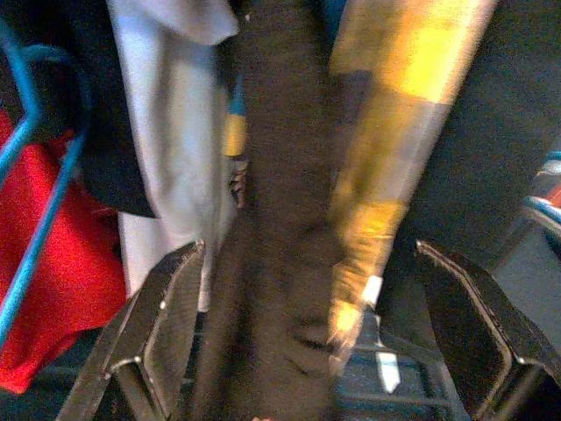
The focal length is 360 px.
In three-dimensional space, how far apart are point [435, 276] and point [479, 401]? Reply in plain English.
The vector from point [435, 276] to point [479, 401] has a length of 0.032 metres.
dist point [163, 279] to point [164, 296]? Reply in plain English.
Point [163, 279] and point [164, 296] are 0.006 metres apart.
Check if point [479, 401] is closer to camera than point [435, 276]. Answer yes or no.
yes
